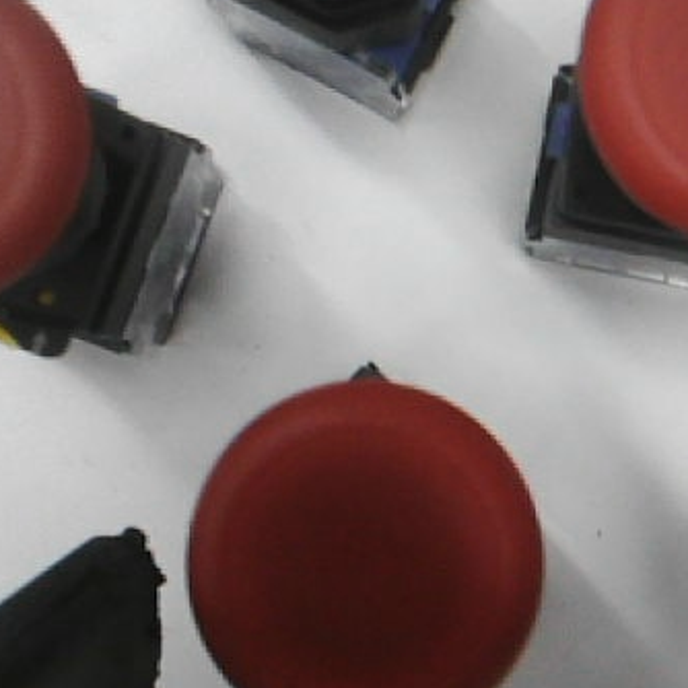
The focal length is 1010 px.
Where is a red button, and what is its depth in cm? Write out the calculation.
Position in the image: (367, 548)
Edges: (190, 563), (540, 563)
Apparent size = 540 - 190 = 350 px
True size ≈ 3.7 cm
Distance = focal length * true size / apparent size = 1010 * 3.7 / 350 = 10.7 cm
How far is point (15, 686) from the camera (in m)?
0.087
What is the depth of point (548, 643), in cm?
18.1
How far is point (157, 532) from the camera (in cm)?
18.1
